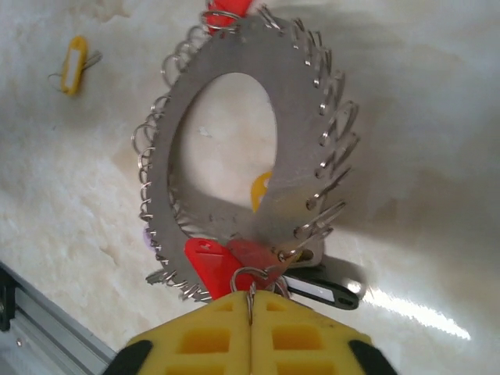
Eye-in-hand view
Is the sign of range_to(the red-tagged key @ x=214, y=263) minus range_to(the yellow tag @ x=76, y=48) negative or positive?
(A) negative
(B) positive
A
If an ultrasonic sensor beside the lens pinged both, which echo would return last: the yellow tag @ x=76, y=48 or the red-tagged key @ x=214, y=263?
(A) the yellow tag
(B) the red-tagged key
A
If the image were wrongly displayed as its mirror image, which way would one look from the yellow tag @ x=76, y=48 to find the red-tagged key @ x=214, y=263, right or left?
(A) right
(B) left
B
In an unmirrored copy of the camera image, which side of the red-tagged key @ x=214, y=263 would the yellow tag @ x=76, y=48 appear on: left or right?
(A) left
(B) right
A
